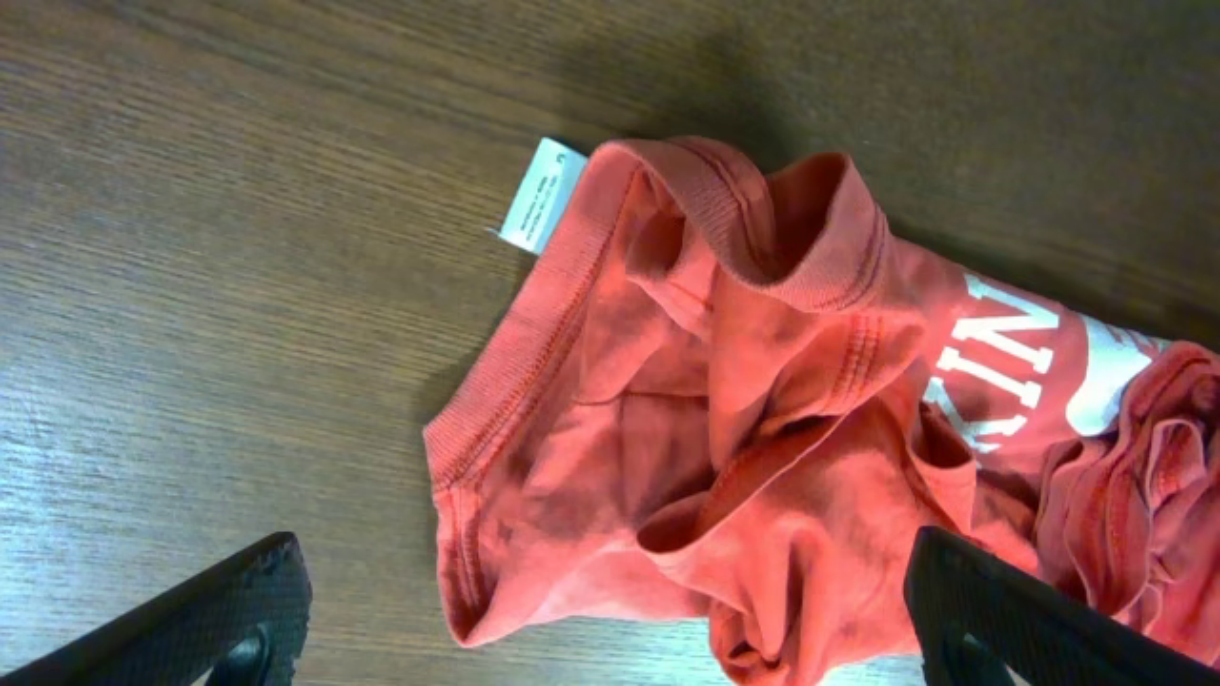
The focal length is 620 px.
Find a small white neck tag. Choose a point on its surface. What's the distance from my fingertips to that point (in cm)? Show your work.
Where the fingertips would meet: pixel (606, 563), depth ≈ 9.5 cm
Small white neck tag: pixel (536, 193), depth ≈ 19.2 cm
Ahead = object depth - fingertip depth = 19.2 - 9.5 = 9.7 cm
Right of the fingertips ≈ -2.3 cm
Down from the fingertips ≈ -8.1 cm
Straight-line distance = √(ahead² + right² + down²) = √(9.7² + (-2.3)² + (-8.1)²) = 12.8 cm
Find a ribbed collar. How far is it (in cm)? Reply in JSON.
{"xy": [763, 210], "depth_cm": 16.3}
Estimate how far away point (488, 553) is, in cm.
21.2
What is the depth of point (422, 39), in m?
0.176
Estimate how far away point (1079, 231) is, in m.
0.238
